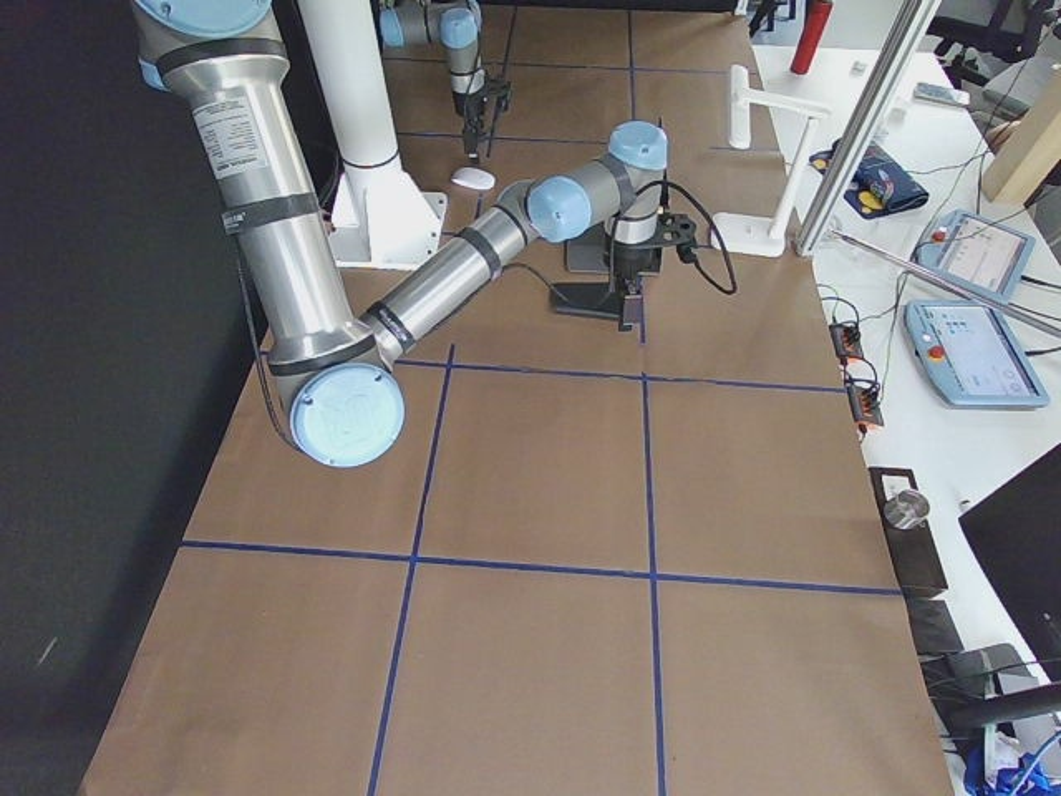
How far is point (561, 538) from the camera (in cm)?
104.5
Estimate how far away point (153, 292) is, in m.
1.032
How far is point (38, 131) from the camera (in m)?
0.760
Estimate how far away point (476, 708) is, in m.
0.897
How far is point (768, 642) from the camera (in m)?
0.949
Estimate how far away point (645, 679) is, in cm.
91.8
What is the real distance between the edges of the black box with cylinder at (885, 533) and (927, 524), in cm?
9.4
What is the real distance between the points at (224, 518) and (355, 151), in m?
0.752
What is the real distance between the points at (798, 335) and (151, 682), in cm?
132.5
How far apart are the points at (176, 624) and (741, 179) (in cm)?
159.5
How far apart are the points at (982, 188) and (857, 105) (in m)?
0.849
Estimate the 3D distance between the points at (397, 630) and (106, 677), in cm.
50.2
